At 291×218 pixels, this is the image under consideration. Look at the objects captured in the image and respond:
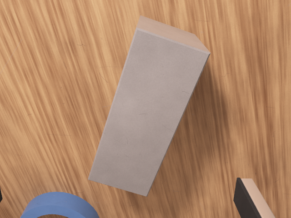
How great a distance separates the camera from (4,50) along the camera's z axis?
0.286 m

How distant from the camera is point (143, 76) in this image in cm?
20.8

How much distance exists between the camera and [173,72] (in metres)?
0.207

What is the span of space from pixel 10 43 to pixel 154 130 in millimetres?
175

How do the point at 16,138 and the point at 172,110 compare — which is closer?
the point at 172,110

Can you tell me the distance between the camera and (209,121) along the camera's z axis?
31.4 cm

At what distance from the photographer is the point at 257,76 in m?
0.293

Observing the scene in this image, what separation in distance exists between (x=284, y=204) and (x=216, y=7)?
256 mm

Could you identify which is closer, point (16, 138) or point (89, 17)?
point (89, 17)

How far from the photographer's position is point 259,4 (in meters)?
0.264

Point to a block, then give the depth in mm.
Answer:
(147, 105), 218 mm

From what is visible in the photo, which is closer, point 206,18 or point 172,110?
point 172,110

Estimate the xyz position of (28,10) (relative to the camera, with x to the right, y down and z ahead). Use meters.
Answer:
(-0.112, -0.095, 0.270)

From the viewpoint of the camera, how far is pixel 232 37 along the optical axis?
277 mm

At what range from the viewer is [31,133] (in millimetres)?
325

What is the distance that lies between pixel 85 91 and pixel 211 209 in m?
0.219

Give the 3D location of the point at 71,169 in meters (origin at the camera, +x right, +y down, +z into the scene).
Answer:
(-0.091, 0.075, 0.345)

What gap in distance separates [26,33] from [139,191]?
18.9 cm
